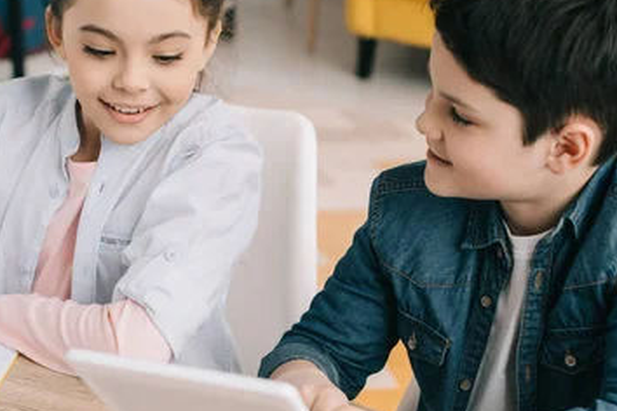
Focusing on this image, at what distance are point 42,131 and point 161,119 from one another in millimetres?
165

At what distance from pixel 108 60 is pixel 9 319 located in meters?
0.32

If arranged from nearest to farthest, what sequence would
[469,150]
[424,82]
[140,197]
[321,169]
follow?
[469,150] → [140,197] → [321,169] → [424,82]

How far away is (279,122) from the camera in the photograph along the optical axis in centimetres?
146

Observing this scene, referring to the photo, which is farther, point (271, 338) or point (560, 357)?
point (271, 338)

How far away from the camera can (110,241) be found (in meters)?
1.38

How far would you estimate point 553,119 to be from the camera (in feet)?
3.58

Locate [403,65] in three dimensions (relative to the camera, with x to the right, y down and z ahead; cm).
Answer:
(34, -50, 414)

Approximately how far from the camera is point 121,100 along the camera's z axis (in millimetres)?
1305

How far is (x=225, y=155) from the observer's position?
4.49ft

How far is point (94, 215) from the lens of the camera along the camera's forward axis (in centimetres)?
138

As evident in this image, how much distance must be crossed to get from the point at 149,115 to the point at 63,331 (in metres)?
0.31

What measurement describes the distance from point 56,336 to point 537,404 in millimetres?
508

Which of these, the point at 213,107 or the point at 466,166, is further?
the point at 213,107

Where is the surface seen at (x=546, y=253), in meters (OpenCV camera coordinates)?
(0.24, 0.05, 1.17)

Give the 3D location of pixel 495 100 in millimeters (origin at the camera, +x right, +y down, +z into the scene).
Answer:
(176, -99, 1100)

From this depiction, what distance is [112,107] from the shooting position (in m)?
1.33

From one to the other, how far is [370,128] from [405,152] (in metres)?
0.23

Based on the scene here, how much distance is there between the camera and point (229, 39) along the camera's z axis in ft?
5.15

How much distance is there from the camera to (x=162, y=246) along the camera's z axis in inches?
50.5

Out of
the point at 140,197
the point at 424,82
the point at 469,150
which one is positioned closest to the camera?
the point at 469,150

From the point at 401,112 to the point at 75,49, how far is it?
246 centimetres

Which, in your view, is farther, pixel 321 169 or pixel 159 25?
pixel 321 169
